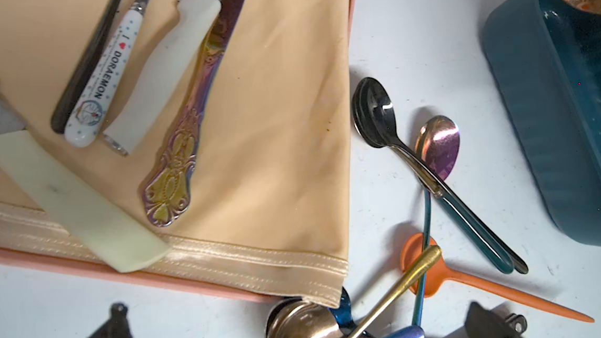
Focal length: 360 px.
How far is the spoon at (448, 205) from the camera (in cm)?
28.4
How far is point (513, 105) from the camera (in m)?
0.319
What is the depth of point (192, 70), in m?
0.229
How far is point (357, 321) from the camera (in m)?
0.241
